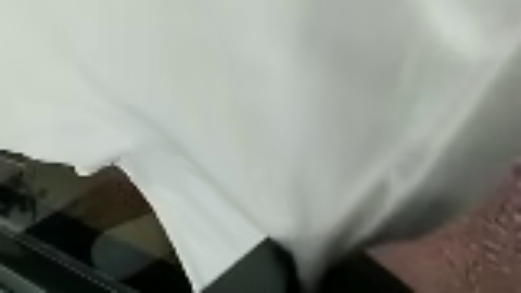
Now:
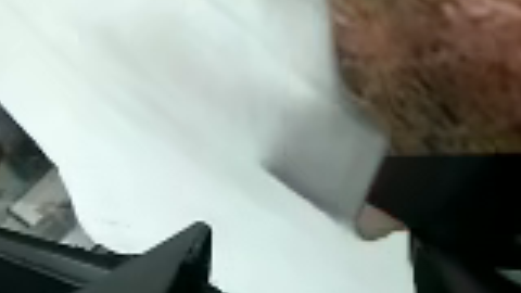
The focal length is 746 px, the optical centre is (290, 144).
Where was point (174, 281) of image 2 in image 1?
on the gripper
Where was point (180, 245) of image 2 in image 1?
on the gripper
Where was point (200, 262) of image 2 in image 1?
on the gripper
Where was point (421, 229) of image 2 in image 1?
on the gripper
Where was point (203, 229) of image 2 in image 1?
on the gripper
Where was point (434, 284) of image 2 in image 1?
on the gripper
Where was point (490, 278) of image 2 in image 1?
on the gripper
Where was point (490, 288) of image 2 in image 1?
on the gripper
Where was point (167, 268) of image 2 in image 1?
on the gripper
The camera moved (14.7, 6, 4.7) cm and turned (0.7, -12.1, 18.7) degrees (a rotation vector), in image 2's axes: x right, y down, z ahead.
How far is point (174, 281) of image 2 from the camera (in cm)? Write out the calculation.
Match in image 1: it moves with the camera, so can't triangulate
Depth ≈ 13.4 cm
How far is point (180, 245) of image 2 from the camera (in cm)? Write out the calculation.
Match in image 1: it moves with the camera, so can't triangulate
Depth ≈ 14.8 cm
